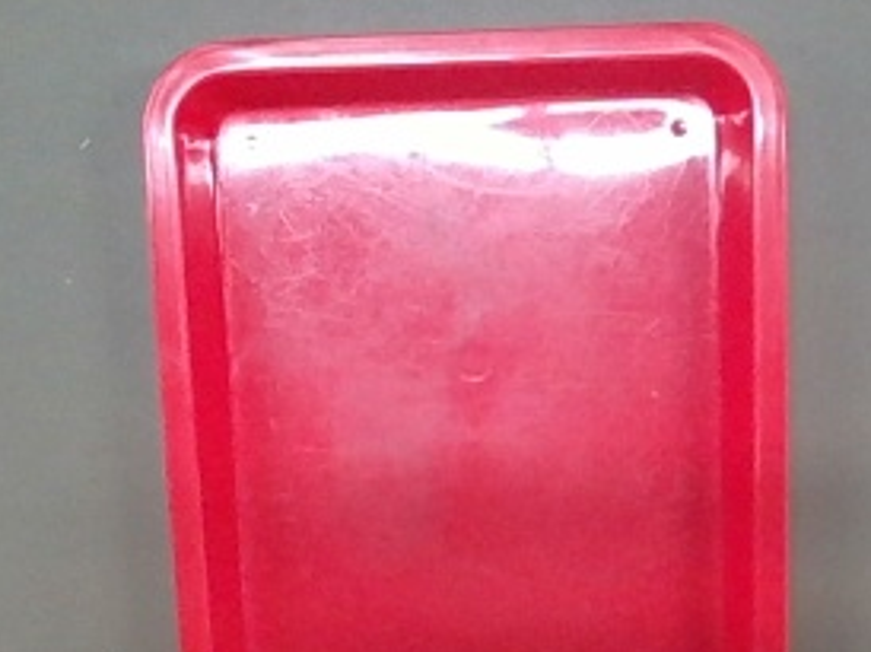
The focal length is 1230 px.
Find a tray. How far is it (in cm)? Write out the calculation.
Location: (472, 268)
Edges: (166, 428), (782, 409)
Apparent size = √((782 − 166)² + (428 − 409)²) = 616 px
Real size ≈ 26.1 cm
Depth = focal length × real size / apparent size = 1230 × 26.1 / 616 = 52.1 cm
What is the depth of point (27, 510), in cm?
56.0
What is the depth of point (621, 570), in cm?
55.8
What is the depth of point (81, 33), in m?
0.53
